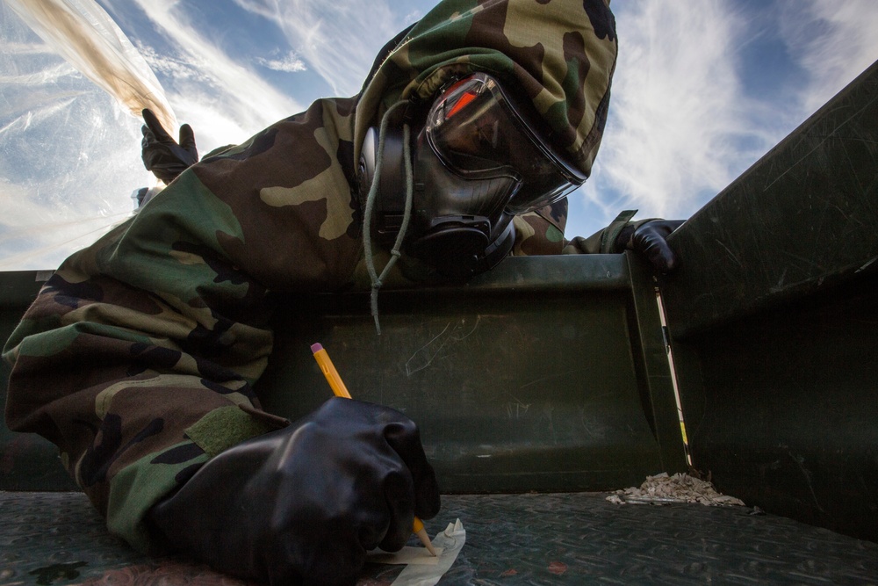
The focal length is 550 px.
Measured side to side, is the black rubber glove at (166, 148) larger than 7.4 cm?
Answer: Yes
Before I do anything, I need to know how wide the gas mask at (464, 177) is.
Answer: 19.3 cm
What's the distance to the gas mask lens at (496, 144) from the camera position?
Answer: 51.3 cm
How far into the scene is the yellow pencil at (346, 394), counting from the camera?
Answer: 40.6 cm
